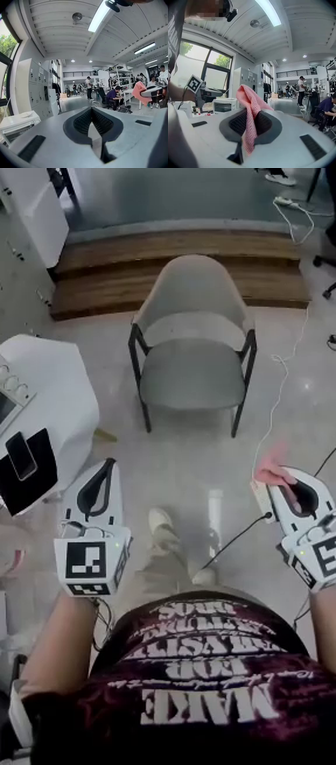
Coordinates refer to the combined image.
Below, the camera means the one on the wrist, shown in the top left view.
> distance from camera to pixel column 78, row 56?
~2.076 m
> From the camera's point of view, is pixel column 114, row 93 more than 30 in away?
yes
